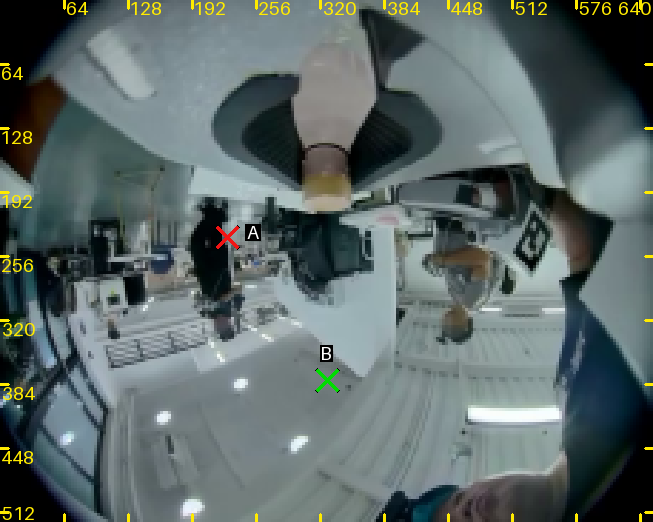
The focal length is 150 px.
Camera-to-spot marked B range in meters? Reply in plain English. That's 5.01 meters.
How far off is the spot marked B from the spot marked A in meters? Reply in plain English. About 5.88 meters.
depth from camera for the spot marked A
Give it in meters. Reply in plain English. It's 3.60 meters away.
